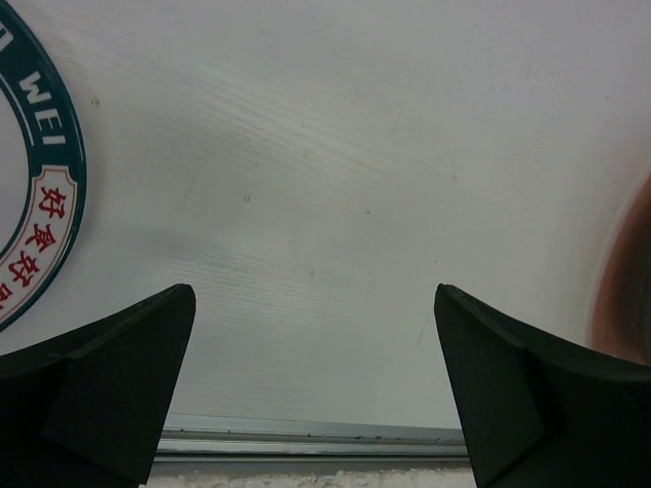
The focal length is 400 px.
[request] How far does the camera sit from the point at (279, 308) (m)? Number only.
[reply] 0.267
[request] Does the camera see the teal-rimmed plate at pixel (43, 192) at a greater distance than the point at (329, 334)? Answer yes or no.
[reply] no
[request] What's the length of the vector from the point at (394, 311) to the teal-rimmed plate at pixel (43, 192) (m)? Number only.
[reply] 0.233
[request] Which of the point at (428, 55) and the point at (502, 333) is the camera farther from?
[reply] point at (428, 55)
